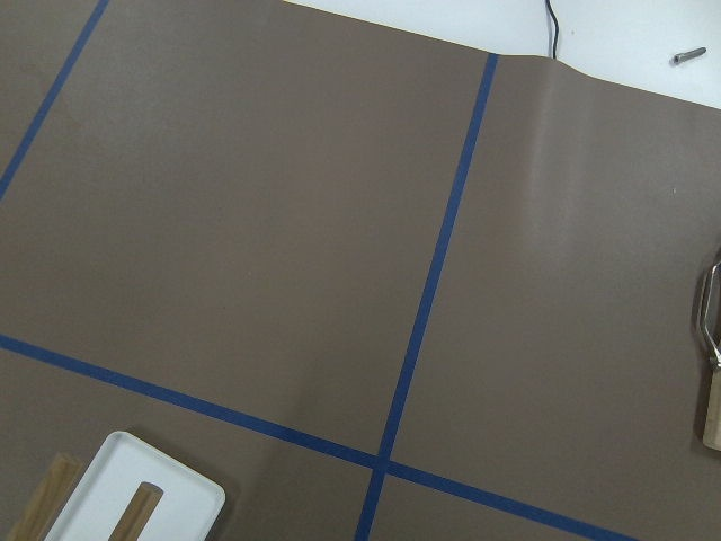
### distance camera the surface at (569,218)
~46.8 cm

### Between the surface at (395,179) and the surface at (250,481), what's closest to the camera?
the surface at (250,481)

### How far from the camera would you say the surface at (47,452) is?
~41.6 cm

### How far are the surface at (428,444) and the surface at (47,452) from each other?
~30.3 cm

